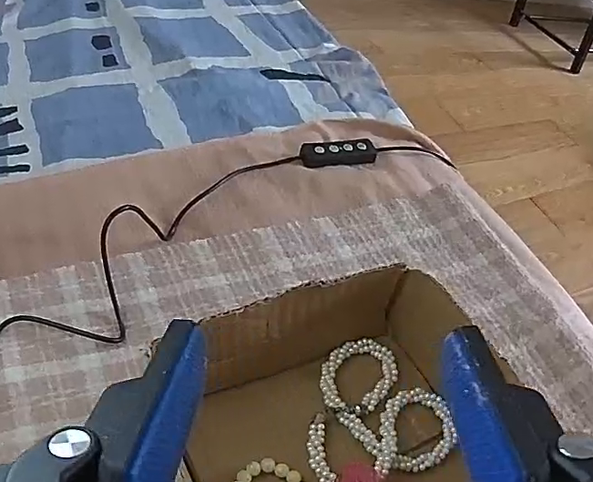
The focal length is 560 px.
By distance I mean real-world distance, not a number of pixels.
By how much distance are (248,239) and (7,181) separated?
0.20 meters

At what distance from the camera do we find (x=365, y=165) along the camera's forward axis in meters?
0.49

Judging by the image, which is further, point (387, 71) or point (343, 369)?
point (387, 71)

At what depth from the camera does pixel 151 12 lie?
2.258ft

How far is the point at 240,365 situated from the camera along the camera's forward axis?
0.31 metres

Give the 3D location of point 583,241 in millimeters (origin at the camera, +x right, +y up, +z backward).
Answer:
(542, -10, -968)

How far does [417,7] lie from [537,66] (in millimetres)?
436

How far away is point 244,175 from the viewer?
45.5cm

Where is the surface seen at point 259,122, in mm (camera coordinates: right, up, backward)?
(-37, 115, -537)

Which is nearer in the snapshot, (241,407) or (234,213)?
(241,407)

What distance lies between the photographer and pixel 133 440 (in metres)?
0.08

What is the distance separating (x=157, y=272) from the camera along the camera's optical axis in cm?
37.3

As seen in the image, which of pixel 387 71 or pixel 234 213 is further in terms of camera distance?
pixel 387 71

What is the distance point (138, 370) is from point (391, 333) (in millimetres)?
161

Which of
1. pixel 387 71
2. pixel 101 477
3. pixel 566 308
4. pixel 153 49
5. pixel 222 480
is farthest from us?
pixel 387 71

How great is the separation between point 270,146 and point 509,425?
419mm

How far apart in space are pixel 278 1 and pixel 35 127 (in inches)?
17.32

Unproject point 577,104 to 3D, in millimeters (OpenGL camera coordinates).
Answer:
(773, 365, -1373)

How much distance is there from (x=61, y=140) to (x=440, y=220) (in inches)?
13.46

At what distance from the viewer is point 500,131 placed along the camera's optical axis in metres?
1.20

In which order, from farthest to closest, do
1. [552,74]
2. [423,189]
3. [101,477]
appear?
[552,74]
[423,189]
[101,477]

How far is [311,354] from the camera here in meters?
0.34

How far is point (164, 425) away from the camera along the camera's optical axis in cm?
8.8
